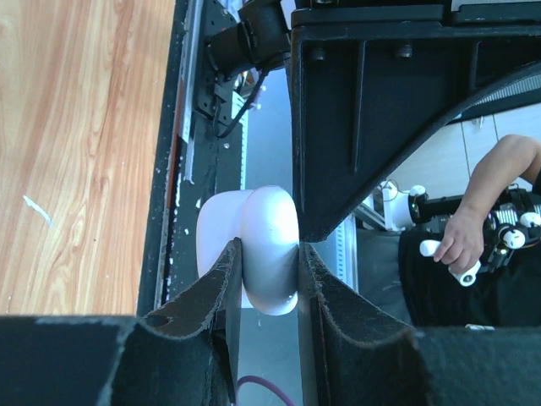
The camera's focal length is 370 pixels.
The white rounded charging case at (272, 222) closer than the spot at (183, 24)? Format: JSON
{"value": true}

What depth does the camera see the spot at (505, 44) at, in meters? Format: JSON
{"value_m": 0.115}

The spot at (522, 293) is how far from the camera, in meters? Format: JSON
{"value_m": 0.840}

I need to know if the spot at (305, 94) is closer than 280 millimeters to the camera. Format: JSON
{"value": true}

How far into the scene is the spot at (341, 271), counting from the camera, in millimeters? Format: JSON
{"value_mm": 822}

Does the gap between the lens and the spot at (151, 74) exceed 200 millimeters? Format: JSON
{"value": true}

